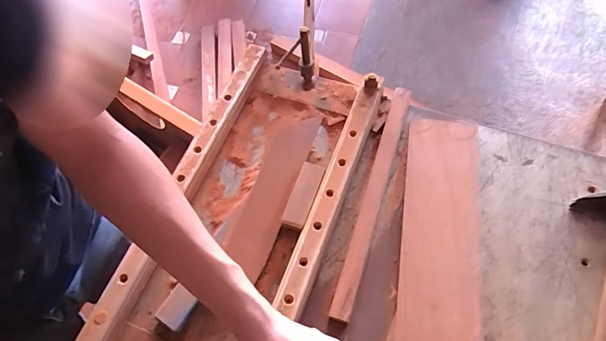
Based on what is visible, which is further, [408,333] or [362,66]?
[362,66]

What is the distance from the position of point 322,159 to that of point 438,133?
177 mm

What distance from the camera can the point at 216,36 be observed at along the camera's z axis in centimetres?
163.5

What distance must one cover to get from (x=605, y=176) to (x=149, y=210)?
602 millimetres

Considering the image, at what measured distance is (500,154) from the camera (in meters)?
0.608

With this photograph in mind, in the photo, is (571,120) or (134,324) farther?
(571,120)

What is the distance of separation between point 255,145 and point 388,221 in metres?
0.229

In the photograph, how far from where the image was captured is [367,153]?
62.0 cm

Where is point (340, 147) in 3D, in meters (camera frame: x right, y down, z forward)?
(0.054, -0.034, 0.596)

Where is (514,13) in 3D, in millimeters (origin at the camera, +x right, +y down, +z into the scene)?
(947, -702, 1842)

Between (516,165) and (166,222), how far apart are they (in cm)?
48.8

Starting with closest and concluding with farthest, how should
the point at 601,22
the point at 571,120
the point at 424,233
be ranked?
the point at 424,233 → the point at 571,120 → the point at 601,22

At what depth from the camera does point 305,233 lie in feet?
1.761

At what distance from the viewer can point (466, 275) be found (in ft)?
1.719

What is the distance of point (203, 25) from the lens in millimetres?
1769

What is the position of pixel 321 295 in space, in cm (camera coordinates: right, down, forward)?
(2.3, 15.9, 52.4)

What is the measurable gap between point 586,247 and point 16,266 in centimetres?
67.8

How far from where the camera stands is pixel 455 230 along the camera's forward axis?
1.828 ft

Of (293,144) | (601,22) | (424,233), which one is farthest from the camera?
(601,22)

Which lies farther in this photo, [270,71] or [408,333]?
[270,71]

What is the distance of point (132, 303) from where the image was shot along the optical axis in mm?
527

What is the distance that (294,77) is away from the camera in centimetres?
67.4

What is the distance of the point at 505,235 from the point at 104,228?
550mm
